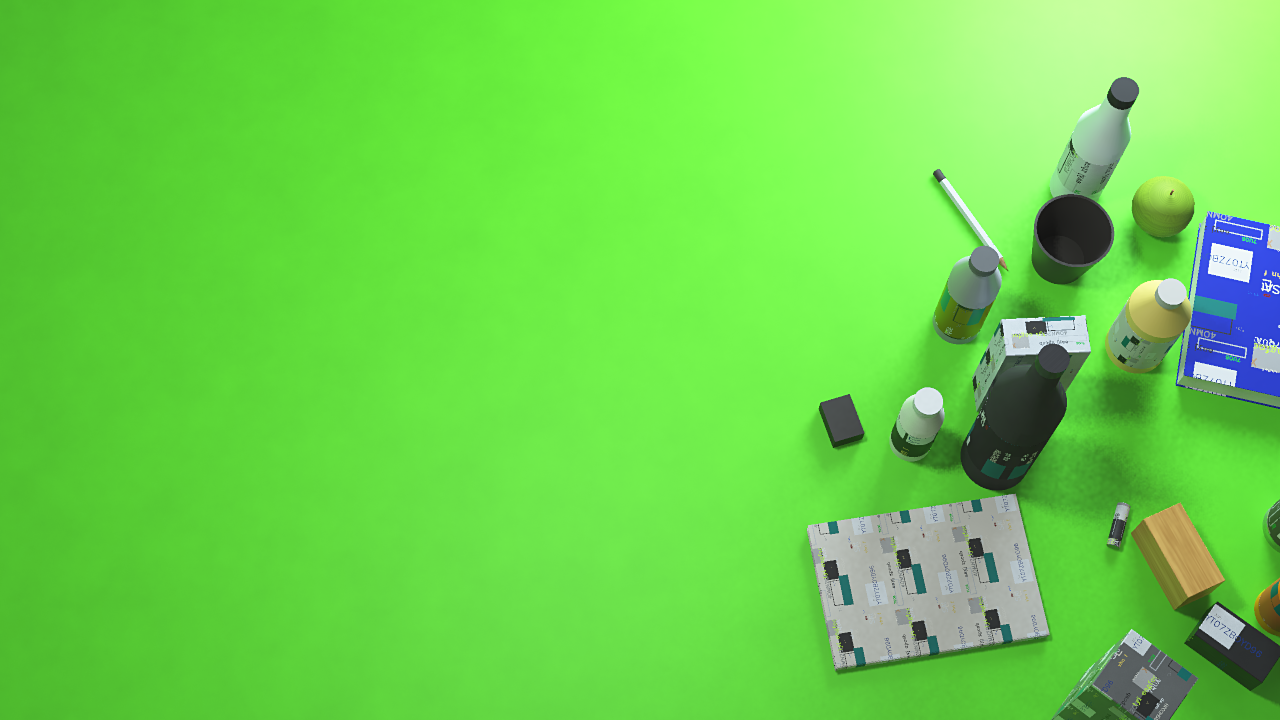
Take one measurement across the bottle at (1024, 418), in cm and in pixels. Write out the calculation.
Real span: about 7.3 cm
Edges: (988, 395), (1050, 435)
Span in pixels = sqrt((1050 - 988)^2 + (435 - 395)^2) = 74 px
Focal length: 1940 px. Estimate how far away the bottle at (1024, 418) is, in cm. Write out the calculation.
Distance from the camera = focal length * real span / span in pixels = 1940 * 7.3 / 74 = 191.4 cm
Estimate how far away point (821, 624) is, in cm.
206.4
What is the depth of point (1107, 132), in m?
2.092
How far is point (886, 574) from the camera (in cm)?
207.2
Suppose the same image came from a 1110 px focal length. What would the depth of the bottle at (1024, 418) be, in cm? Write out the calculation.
Distance from the camera = focal length * real span / span in pixels = 1110 * 7.3 / 74 = 109.5 cm
